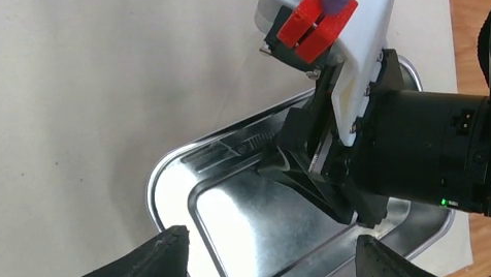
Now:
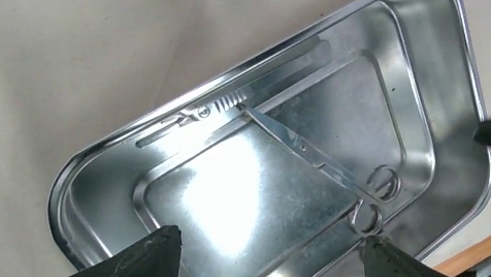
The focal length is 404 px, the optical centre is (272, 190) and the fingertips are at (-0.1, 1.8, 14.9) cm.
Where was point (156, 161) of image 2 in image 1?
[205, 176]
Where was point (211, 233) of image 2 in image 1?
[240, 236]
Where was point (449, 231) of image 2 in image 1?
[423, 244]
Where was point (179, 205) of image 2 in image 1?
[218, 212]
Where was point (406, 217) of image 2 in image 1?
[390, 241]
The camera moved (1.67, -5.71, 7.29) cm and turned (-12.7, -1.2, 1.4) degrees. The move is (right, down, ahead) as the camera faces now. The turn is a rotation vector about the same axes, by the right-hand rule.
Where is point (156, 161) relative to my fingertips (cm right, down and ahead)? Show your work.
In image 1: (205, 176)
Lens distortion: small
Corrected for the turn = (205, 176) rotated by (12.7, 1.2, -1.4) degrees = (210, 86)
Parallax in y = 86 - 161 = -75 px
Pixels from centre = 86 - 190 = -104 px
Depth = (focal length · move down - pixels from centre · move ahead) / parallax = (404 · (-5.71) - (-104) · 7.29) / (-75) = (-2306.84 - (-758.16)) / (-75) = -1548.68 / (-75) = 20.6 cm
Right of the camera = (x - centre x) · depth / focal length = (156 - 272) · 20.6 / 404 = -5.9 cm
Down from the camera = (y - centre y) · depth / focal length = (161 - 190) · 20.6 / 404 = -1.5 cm
Offset = (right, down, depth) - fingertips = (-5.9, -1.5, 20.6) - (-0.1, 1.8, 14.9) = (-5.8, -3.3, 5.7) cm
Between the fingers? no
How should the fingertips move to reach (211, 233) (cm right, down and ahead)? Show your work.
In image 1: (240, 236)
Lens distortion: small
Corrected for the turn = (240, 236) rotated by (12.7, 1.2, -1.4) degrees = (249, 147)
Parallax in y = 147 - 233 = -86 px
Pixels from centre = 147 - 190 = -43 px
Depth = (focal length · move down - pixels from centre · move ahead) / parallax = (404 · (-5.71) - (-43) · 7.29) / (-86) = (-2306.84 - (-313.47)) / (-86) = -1993.37 / (-86) = 23.2 cm
Right of the camera = (x - centre x) · depth / focal length = (211 - 272) · 23.2 / 404 = -3.5 cm
Down from the camera = (y - centre y) · depth / focal length = (233 - 190) · 23.2 / 404 = 2.5 cm
Offset = (right, down, depth) - fingertips = (-3.5, 2.5, 23.2) - (-0.1, 1.8, 14.9) = (-3.4, 0.7, 8.3) cm
Between the fingers? no
